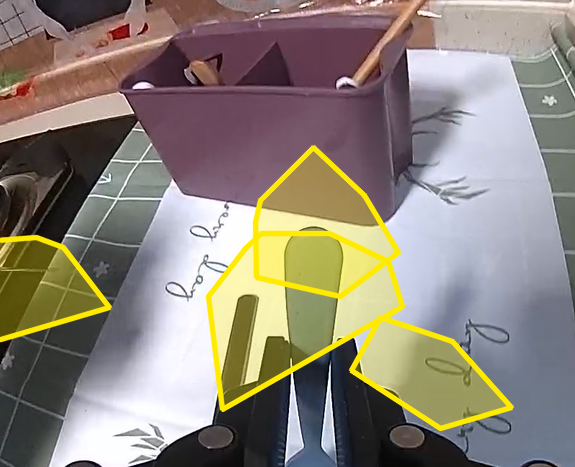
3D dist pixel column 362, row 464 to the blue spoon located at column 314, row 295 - 4.5 cm.
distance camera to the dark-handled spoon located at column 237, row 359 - 24.7 cm.
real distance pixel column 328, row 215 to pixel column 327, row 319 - 19.1 cm.
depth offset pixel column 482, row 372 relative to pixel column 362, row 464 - 13.1 cm.
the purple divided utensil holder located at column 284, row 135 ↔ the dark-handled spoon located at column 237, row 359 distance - 13.2 cm.
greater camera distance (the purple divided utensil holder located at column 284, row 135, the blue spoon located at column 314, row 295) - The purple divided utensil holder.
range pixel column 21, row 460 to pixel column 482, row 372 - 29.1 cm.
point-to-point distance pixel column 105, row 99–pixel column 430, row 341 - 50.9 cm.
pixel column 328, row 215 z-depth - 29.7 cm.
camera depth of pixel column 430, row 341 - 22.4 cm.
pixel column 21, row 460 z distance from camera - 22.9 cm.
